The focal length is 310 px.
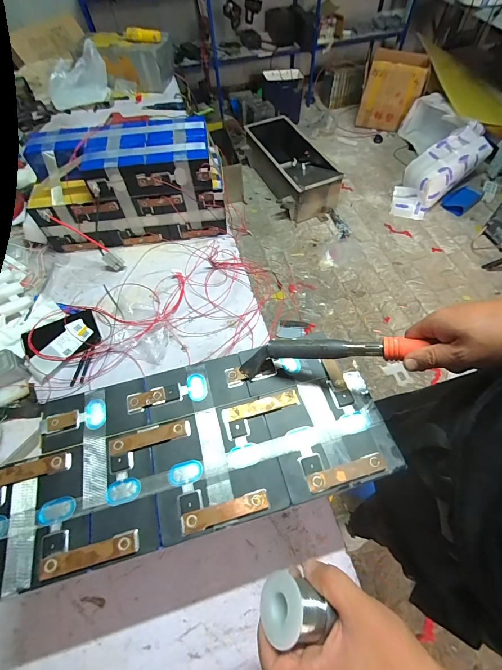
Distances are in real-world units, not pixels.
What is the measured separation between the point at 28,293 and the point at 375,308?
145.7cm

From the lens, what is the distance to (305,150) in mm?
2104

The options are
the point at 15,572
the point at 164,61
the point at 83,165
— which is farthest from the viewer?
the point at 164,61

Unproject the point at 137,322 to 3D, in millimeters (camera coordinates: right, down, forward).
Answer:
(-279, -30, 769)

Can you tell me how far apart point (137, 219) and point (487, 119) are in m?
2.475

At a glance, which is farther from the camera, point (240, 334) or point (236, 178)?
point (236, 178)

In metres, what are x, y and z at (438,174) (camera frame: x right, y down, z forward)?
(1.102, -0.943, 1.841)

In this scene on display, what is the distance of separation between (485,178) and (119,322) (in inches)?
98.38

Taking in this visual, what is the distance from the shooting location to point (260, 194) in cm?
214.2

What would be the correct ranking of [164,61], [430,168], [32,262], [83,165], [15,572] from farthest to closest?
1. [430,168]
2. [164,61]
3. [32,262]
4. [83,165]
5. [15,572]

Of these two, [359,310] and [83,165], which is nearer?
[83,165]

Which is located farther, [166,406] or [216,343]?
[216,343]

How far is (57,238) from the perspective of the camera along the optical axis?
855 millimetres

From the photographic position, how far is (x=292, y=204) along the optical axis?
1871mm

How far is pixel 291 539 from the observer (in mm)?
537

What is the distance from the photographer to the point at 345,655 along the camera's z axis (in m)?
0.256

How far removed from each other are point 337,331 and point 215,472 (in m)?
1.263

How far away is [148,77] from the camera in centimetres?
139.8

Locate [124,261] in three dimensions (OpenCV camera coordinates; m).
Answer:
(-0.344, -0.199, 0.851)

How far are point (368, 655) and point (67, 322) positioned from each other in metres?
0.786

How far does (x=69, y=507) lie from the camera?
388 millimetres

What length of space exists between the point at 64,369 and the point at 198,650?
57.1cm

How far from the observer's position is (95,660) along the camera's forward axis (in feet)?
1.521
